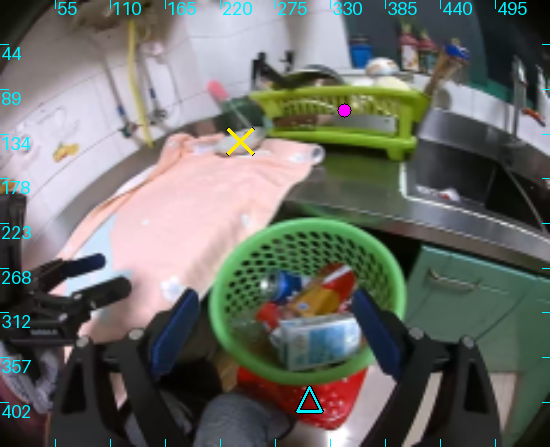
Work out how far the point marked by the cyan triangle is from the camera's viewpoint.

13.4 inches.

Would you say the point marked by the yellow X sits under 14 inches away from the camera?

No.

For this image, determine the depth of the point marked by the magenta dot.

16.0 inches.

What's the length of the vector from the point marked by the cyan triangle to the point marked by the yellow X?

30.0 inches.

